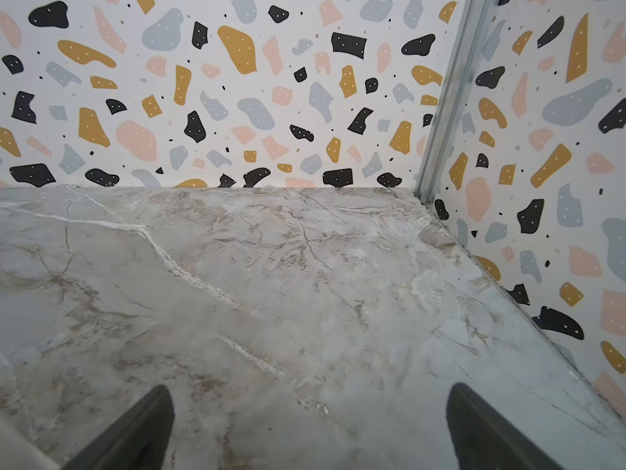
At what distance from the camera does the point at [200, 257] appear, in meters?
0.316 meters
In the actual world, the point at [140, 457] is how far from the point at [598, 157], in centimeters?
41.1 centimeters
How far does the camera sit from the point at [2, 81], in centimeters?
38.3 centimeters
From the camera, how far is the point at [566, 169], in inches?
12.2 inches
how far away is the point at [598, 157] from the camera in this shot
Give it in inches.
11.1 inches
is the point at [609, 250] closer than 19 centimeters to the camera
no
